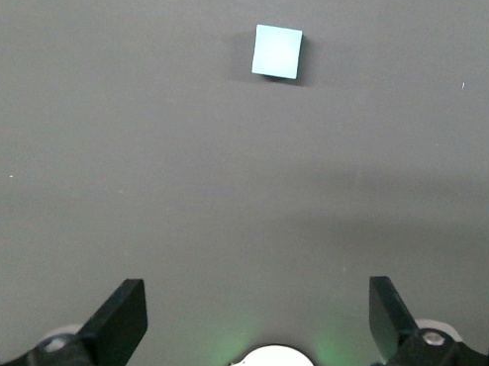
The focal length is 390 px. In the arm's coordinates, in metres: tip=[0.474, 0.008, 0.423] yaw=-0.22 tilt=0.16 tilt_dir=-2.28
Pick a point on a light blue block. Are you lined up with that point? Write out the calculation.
Light blue block: pixel (276, 49)
Where the gripper would land: (298, 132)
Gap right in the image ≈ -0.024 m
Gap up in the image ≈ 0.120 m
Image right, in the arm's axes = (cos(yaw), sin(yaw)) = (cos(-0.22), sin(-0.22)) = (0.976, -0.218)
Image up, in the arm's axes = (-sin(yaw), cos(yaw)) = (0.218, 0.976)
Move = gap right * image right + gap up * image up = -0.024 * (0.976, -0.218) + 0.120 * (0.218, 0.976) = (0.003, 0.122) m
Goal = tip + move = (0.474, 0.008) + (0.003, 0.122) = (0.477, 0.130) m
Length of the move = sqrt(0.003^2 + 0.122^2) = 0.122 m
Lined up (within 0.02 m)? 0.122 >= 0.02, so no
